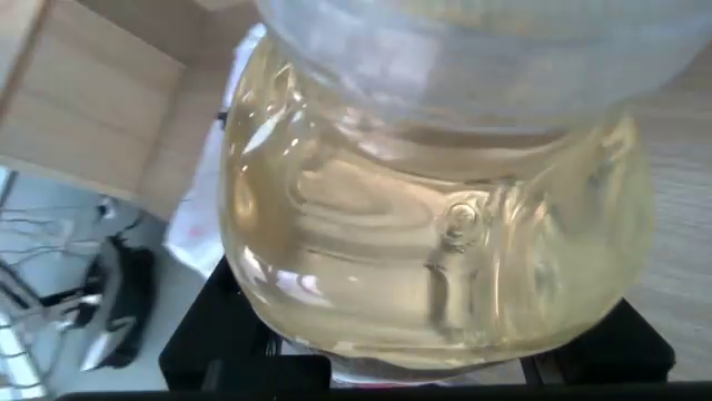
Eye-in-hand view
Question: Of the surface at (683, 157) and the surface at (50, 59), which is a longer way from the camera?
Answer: The surface at (50, 59).

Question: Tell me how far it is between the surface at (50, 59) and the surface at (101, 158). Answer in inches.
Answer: ~7.7 inches.

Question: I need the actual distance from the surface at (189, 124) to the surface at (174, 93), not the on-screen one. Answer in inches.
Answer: ~4.4 inches.

